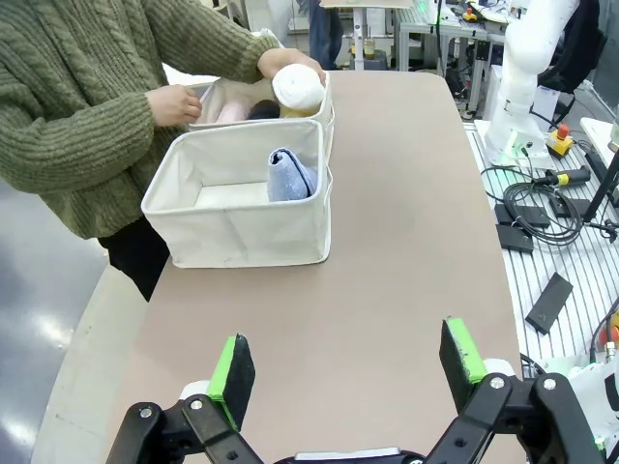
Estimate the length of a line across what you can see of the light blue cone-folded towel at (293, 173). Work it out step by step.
True size ~ 6.9 cm
Edges: (293, 152), (293, 200)
Size in pixels = 200 - 152 = 48 px
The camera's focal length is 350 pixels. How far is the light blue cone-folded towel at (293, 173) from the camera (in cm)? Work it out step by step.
Depth = focal length * true size / size in pixels = 350 * 6.9 / 48 = 50.3 cm
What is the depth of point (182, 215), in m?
0.505
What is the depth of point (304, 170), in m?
0.516
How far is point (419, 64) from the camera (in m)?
2.849
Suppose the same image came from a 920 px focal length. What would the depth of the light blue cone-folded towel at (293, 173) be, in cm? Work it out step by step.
Depth = focal length * true size / size in pixels = 920 * 6.9 / 48 = 132.2 cm
